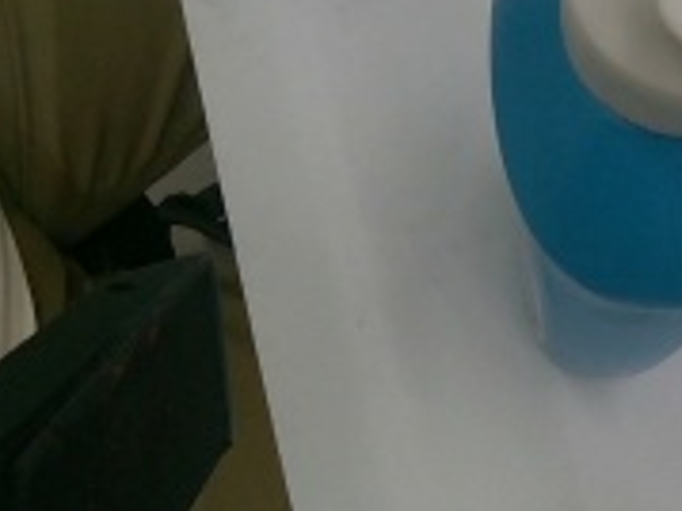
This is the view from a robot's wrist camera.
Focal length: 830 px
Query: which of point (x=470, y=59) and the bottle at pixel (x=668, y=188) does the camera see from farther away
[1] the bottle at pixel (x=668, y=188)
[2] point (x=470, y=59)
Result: 2
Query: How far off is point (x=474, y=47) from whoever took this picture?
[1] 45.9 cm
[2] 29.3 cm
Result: 2
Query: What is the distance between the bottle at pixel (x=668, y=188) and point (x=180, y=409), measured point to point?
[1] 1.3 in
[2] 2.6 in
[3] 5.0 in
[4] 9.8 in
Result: 2
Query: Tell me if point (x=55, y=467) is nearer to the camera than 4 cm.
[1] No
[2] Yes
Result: 1
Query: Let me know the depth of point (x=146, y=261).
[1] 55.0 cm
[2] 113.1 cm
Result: 1
